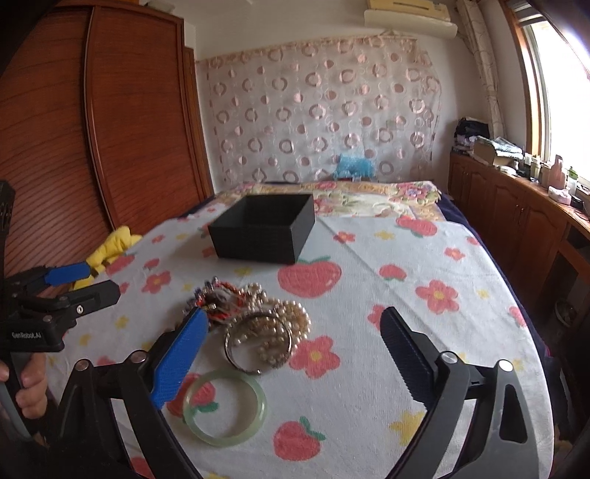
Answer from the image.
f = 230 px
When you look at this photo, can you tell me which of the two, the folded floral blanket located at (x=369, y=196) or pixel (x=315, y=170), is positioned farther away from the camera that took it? pixel (x=315, y=170)
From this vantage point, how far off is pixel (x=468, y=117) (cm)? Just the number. 134.6
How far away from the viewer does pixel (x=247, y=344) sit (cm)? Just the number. 20.1
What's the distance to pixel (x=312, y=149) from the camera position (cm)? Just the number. 201.8
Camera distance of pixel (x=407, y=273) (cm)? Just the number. 26.0
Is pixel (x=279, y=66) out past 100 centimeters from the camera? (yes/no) yes
